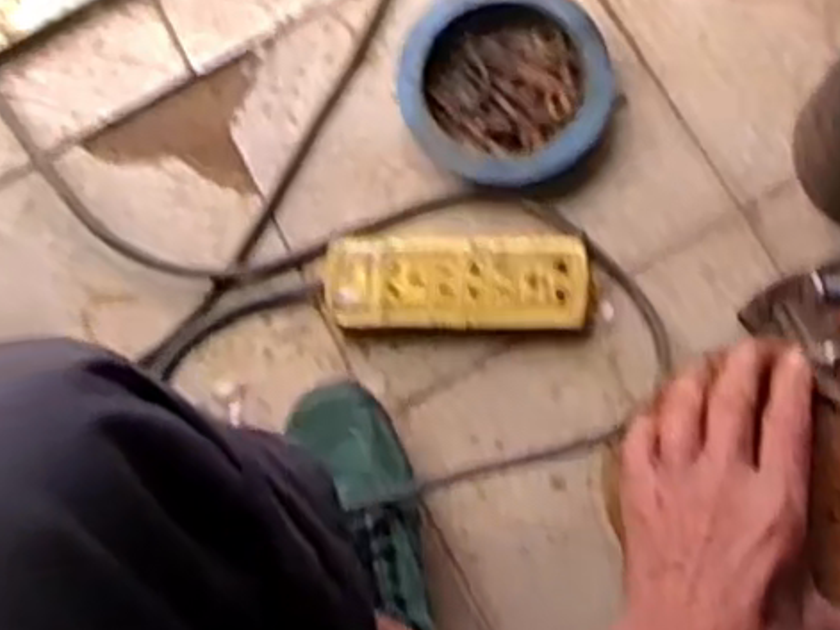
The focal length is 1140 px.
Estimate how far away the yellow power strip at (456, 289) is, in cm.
82.3
